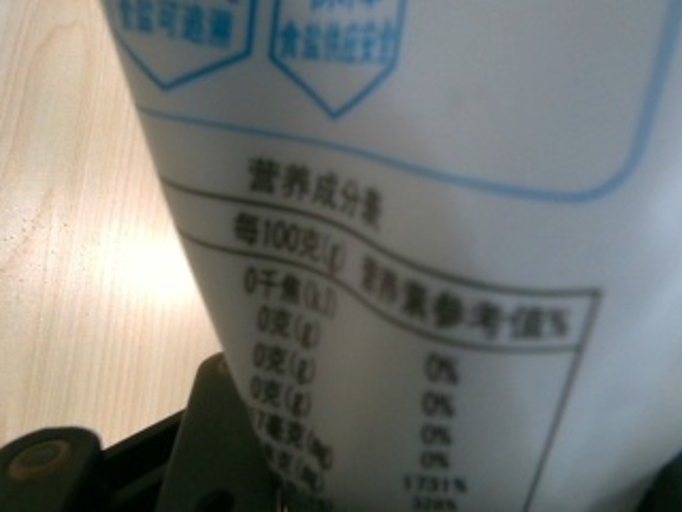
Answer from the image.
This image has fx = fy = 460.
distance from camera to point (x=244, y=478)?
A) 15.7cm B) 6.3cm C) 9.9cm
B)
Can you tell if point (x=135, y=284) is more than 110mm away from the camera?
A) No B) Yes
B)
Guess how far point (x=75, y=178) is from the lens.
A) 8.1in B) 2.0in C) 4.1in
A)
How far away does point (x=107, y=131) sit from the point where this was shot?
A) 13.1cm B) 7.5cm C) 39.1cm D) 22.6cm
D)
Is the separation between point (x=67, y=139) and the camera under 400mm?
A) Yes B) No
A)
